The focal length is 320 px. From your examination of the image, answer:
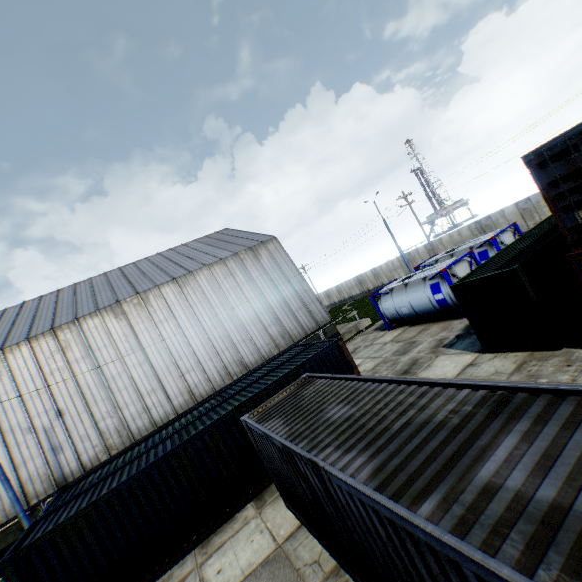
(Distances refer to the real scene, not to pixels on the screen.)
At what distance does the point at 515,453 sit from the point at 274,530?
806 centimetres

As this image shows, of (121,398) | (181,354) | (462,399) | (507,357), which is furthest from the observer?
(181,354)

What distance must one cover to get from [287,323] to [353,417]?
21291 millimetres

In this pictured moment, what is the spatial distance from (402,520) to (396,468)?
90 cm

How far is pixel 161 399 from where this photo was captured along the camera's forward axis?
2281 cm

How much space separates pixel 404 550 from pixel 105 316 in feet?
83.1

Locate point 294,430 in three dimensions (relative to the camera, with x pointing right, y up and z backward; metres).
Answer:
(0.09, -3.10, -7.18)

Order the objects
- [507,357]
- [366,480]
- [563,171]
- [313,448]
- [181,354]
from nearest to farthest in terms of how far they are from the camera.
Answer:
1. [366,480]
2. [313,448]
3. [563,171]
4. [507,357]
5. [181,354]

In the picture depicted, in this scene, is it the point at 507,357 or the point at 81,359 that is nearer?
the point at 507,357

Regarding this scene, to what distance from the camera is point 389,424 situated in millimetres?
5363

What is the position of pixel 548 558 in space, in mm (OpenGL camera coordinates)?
(1944, -2016, -2383)

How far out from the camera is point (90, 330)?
77.1ft

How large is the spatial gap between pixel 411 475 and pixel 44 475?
79.0 feet

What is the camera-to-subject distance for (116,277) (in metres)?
31.9

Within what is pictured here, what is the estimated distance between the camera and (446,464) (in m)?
3.84

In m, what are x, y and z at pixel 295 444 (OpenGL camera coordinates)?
(0.10, -3.09, -6.51)

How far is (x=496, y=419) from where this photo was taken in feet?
13.4

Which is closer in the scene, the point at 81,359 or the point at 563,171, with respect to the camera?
the point at 563,171

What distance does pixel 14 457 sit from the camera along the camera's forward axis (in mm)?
19706

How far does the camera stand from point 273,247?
30301 millimetres

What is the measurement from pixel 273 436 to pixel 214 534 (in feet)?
19.8

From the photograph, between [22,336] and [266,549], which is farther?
[22,336]

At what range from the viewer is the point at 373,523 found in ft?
14.0
